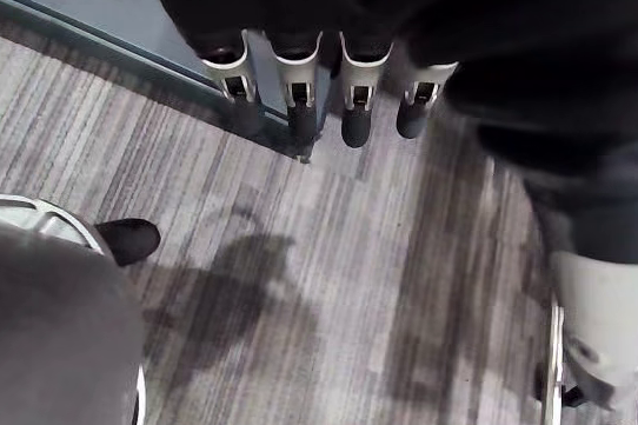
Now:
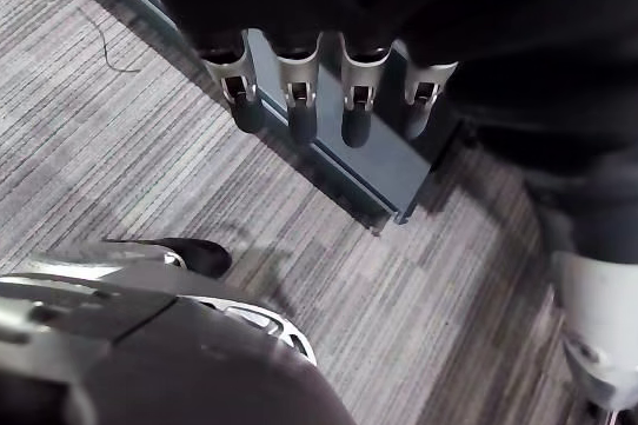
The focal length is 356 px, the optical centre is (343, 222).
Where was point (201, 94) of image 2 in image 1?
[62, 66]
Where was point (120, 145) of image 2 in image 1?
out of view
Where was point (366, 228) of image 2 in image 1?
[294, 159]
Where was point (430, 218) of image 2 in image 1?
hidden
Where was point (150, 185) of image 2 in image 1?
[41, 180]
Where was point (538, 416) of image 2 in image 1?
[503, 280]
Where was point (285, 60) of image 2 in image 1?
on the gripper
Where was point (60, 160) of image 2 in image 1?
out of view
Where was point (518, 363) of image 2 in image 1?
[474, 240]
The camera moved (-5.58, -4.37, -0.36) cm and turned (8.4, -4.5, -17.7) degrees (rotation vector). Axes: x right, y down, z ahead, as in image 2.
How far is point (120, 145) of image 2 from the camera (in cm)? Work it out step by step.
Same point in image 1: out of view, so can't triangulate
Depth by eye ≈ 50.8 cm
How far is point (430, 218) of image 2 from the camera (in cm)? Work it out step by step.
Same point in image 1: hidden, so can't triangulate
Depth by eye ≈ 66.2 cm
